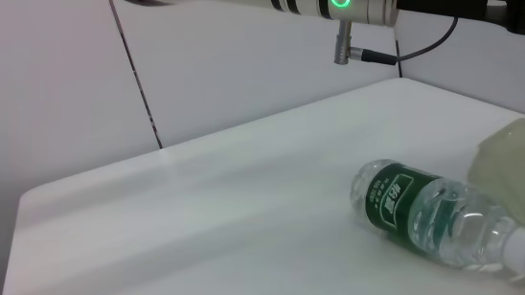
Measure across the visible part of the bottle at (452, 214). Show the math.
True size ~ 6.3 cm
Endpoints: (435, 260), (465, 184)
Size in the image = sqrt((465 - 435)**2 + (260 - 184)**2) = 82 px
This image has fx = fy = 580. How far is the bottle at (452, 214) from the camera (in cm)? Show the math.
Depth = focal length * true size / size in the image = 580 * 6.3 / 82 = 44.6 cm
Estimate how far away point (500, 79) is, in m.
0.717
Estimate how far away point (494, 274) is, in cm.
43.4
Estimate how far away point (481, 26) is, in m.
0.715
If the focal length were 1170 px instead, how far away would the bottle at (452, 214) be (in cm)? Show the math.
Depth = focal length * true size / size in the image = 1170 * 6.3 / 82 = 89.9 cm
